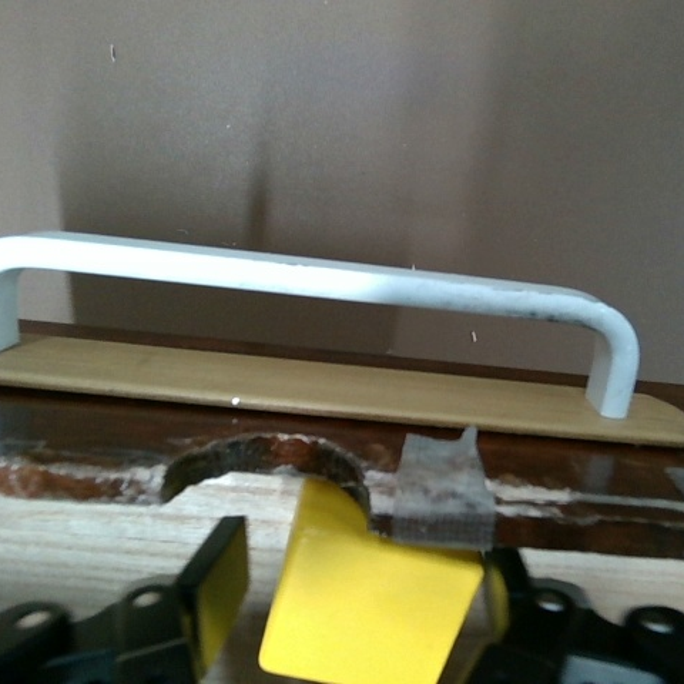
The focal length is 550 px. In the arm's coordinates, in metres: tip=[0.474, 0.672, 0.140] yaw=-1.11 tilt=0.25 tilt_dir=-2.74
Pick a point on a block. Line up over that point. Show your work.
Block: at (366, 599)
Where the gripper would land: (369, 544)
Gap right in the picture ≈ 0.001 m
Gap up in the picture ≈ 0.005 m (measured parallel to the ground, though from here the point appears below the landing spot)
Picture right, in the arm's axes = (cos(yaw), sin(yaw)) = (cos(-1.11), sin(-1.11)) = (0.445, -0.896)
Picture up, in the arm's axes = (-sin(yaw), cos(yaw)) = (0.896, 0.445)
Move = gap right × picture right + gap up × picture up = 0.001 × (0.445, -0.896) + 0.005 × (0.896, 0.445) = (0.005, 0.001) m
Target = tip + move = (0.474, 0.672) + (0.005, 0.001) = (0.479, 0.673) m
Length of the move = √(0.005² + 0.001²) = 0.005 m
Lined up already (within 0.02 m)? 0.005 < 0.02, so yes
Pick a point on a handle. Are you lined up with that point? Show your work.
Handle: at (302, 280)
Where the gripper would land: (369, 544)
Gap right in the picture ≈ -0.013 m
Gap up in the picture ≈ 0.082 m
Picture right, in the arm's axes = (cos(yaw), sin(yaw)) = (cos(-1.11), sin(-1.11)) = (0.445, -0.896)
Picture up, in the arm's axes = (-sin(yaw), cos(yaw)) = (0.896, 0.445)
Move = gap right × picture right + gap up × picture up = -0.013 × (0.445, -0.896) + 0.082 × (0.896, 0.445) = (0.068, 0.048) m
Target = tip + move = (0.474, 0.672) + (0.068, 0.048) = (0.542, 0.720) m
Length of the move = √(0.068² + 0.048²) = 0.083 m
Lined up (within 0.02 m)? 0.083 ≥ 0.02, so no
